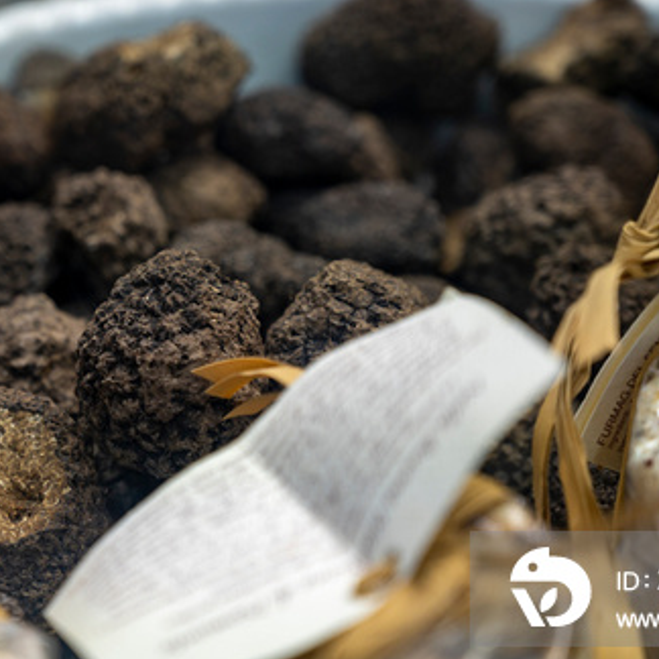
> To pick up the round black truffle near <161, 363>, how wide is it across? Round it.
4 centimeters
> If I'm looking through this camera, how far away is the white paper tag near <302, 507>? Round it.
23 centimeters
